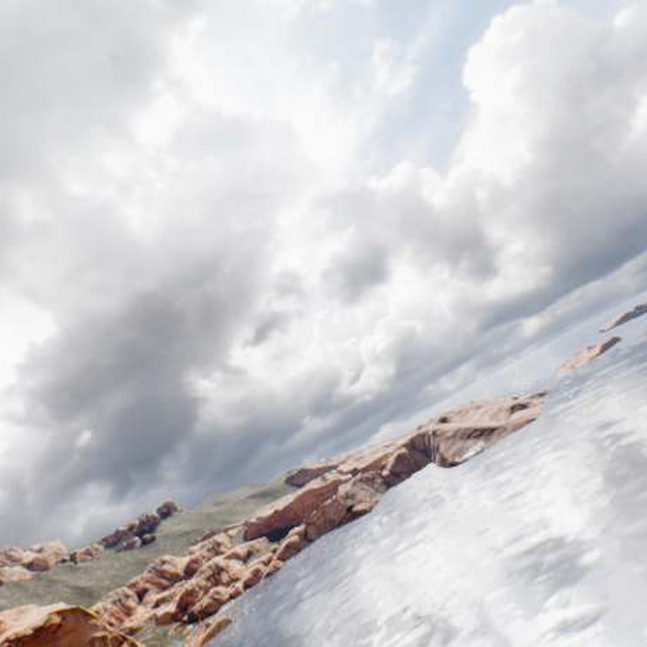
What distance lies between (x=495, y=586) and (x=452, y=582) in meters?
8.12

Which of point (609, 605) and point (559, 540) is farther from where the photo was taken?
point (559, 540)

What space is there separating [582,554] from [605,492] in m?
14.4

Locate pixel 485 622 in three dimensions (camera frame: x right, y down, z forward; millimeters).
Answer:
(15284, 28689, 46998)

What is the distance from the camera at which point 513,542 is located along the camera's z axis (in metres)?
61.0

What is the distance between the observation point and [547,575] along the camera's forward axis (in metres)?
49.4

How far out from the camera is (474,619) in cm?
4852

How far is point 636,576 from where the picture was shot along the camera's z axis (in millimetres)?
41680

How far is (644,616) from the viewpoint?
3655 centimetres

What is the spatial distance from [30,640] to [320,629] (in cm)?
5224

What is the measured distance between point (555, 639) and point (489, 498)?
152 feet

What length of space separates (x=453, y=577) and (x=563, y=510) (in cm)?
1671

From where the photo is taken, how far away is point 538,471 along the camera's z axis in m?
83.6

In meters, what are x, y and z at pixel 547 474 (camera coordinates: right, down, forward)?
(36.59, 24.70, 79.74)

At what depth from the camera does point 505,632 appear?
43846mm

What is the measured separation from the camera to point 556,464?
81944 millimetres

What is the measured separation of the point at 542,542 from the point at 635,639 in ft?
72.6

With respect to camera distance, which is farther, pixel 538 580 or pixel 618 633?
pixel 538 580

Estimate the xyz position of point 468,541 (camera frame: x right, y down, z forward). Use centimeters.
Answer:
(2058, 3137, 6959)

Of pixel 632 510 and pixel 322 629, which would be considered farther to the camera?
pixel 322 629

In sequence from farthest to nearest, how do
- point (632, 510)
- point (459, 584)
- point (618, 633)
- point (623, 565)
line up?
point (459, 584) → point (632, 510) → point (623, 565) → point (618, 633)

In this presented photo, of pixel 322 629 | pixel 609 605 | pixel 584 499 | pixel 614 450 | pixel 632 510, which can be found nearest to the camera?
pixel 609 605

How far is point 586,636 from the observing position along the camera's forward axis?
37742 millimetres
